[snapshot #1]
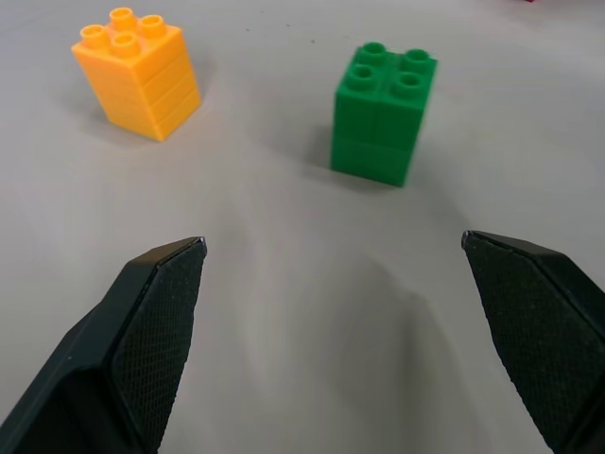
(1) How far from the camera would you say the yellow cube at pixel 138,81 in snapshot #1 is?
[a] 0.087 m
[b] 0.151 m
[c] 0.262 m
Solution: [b] 0.151 m
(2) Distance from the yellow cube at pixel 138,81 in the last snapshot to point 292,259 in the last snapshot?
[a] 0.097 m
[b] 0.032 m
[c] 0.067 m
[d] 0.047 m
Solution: [a] 0.097 m
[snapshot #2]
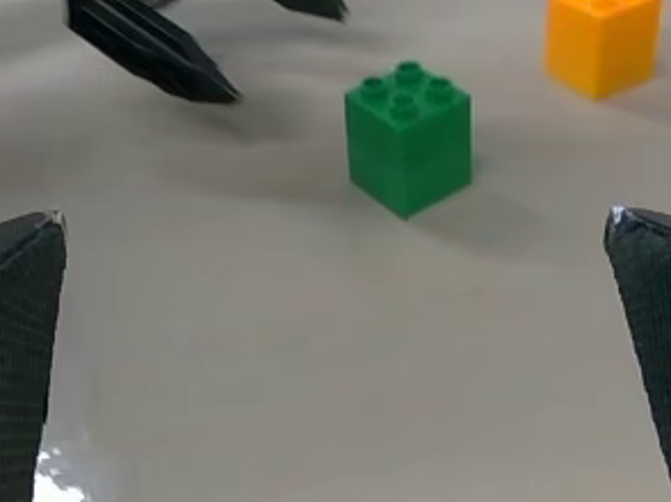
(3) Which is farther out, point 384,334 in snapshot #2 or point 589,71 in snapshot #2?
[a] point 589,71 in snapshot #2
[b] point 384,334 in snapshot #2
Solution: [a] point 589,71 in snapshot #2
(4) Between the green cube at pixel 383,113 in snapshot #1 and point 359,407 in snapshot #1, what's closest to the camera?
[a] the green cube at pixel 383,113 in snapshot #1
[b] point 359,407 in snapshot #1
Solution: [b] point 359,407 in snapshot #1
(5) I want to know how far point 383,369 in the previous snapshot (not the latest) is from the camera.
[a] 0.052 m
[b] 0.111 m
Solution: [b] 0.111 m
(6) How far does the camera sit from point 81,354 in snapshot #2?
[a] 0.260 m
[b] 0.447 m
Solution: [a] 0.260 m
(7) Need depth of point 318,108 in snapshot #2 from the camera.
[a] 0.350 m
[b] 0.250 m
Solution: [a] 0.350 m
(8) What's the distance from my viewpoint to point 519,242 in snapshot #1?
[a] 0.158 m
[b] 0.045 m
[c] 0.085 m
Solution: [c] 0.085 m
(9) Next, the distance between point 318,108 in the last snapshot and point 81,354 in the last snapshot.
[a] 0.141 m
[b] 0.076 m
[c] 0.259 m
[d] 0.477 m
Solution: [a] 0.141 m
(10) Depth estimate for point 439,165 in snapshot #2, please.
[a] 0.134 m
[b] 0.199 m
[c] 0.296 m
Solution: [c] 0.296 m
